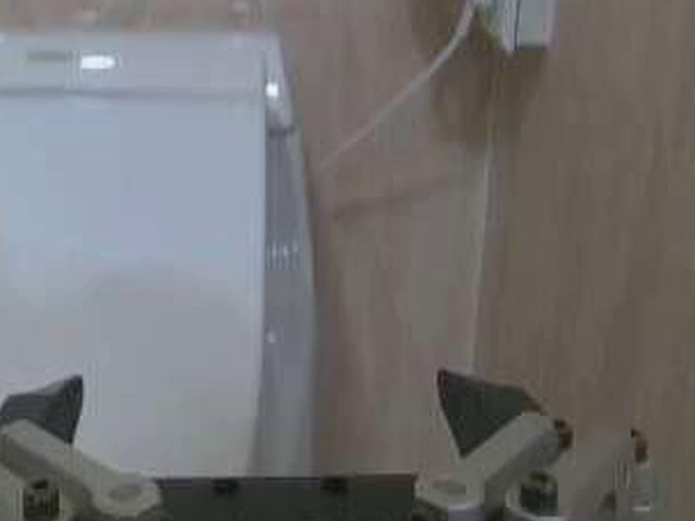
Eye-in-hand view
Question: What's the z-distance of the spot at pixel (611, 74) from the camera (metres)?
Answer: 0.724

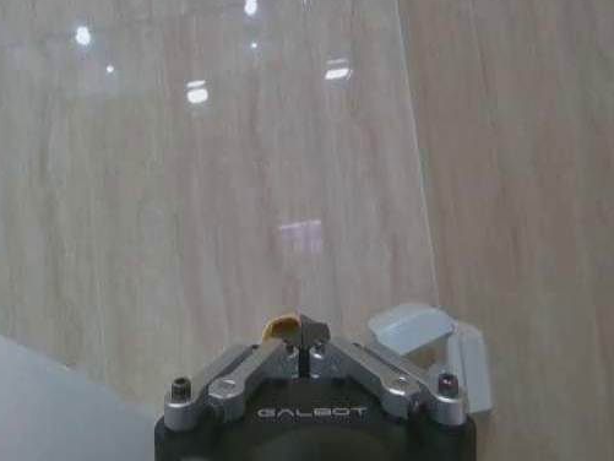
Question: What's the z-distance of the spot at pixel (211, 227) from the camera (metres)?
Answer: 0.712

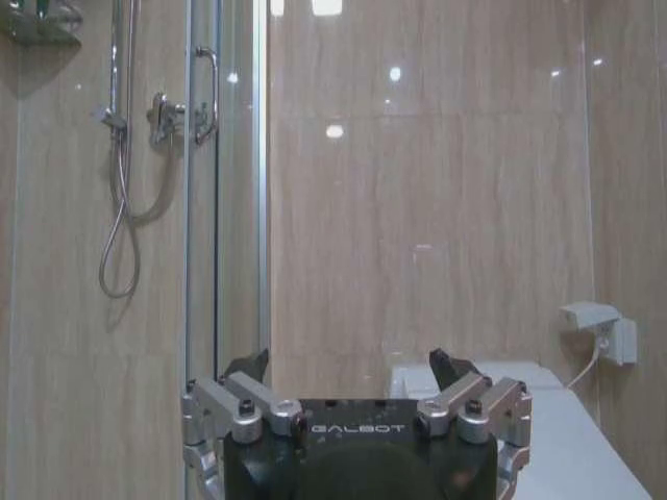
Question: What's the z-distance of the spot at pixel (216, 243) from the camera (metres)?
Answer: 0.721

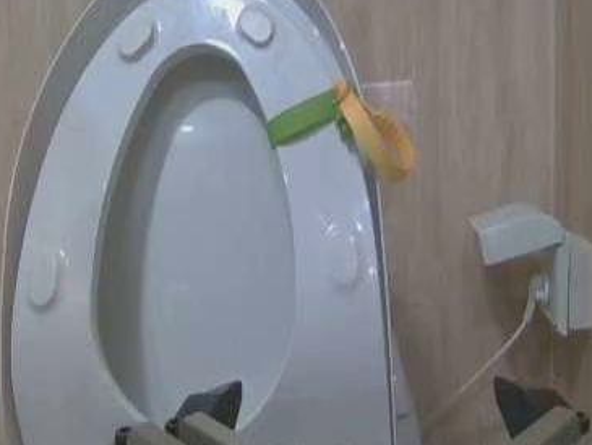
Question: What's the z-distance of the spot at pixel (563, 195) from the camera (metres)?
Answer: 0.771

